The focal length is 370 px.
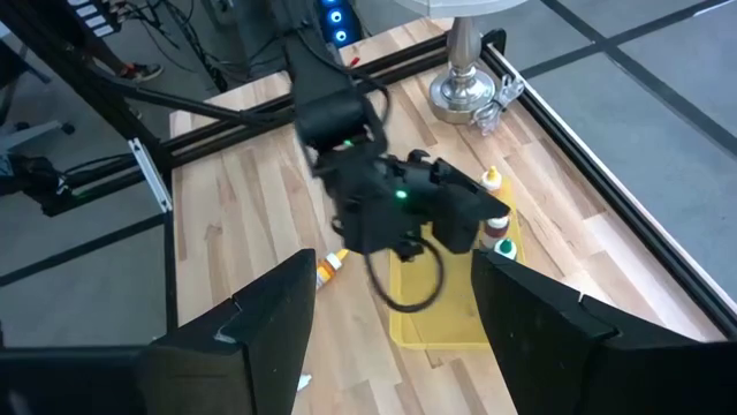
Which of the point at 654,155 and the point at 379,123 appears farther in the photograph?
the point at 654,155

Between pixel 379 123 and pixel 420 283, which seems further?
pixel 420 283

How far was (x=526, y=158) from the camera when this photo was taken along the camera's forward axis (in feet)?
2.172

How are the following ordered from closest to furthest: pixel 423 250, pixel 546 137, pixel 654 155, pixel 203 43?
pixel 423 250
pixel 546 137
pixel 654 155
pixel 203 43

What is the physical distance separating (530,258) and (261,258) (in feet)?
1.450

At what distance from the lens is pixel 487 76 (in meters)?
0.738

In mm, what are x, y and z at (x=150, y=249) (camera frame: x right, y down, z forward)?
(-1023, 213, 1758)

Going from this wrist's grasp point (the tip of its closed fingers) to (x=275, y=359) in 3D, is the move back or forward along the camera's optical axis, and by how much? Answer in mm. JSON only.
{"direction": "back", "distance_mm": 43}

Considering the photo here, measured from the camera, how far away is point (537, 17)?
2.151 metres

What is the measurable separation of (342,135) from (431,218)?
5.08 inches

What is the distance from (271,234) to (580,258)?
1.670 ft

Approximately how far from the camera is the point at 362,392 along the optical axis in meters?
0.513

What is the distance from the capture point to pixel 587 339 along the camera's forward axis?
6.2cm

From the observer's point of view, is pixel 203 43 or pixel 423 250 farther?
pixel 203 43

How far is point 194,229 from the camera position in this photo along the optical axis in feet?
2.343

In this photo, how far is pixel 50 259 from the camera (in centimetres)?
183.6

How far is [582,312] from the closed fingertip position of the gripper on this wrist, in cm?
5.0

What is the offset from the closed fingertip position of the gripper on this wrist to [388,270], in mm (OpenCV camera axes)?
(26, 87, 492)

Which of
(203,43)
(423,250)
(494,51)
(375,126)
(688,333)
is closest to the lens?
(375,126)

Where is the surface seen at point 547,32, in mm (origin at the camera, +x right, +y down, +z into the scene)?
(1016, -960, 2071)

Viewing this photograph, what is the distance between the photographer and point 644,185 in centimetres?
149.3

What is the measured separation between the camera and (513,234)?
0.594 meters

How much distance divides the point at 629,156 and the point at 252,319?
1904mm

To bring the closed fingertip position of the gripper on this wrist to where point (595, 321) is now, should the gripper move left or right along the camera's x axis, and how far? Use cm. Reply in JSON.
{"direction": "right", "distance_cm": 3.1}

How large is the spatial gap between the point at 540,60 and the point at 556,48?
0.126 m

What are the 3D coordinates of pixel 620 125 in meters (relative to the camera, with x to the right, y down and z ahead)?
(1.144, -0.357, 1.663)

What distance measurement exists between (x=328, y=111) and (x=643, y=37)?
2.287m
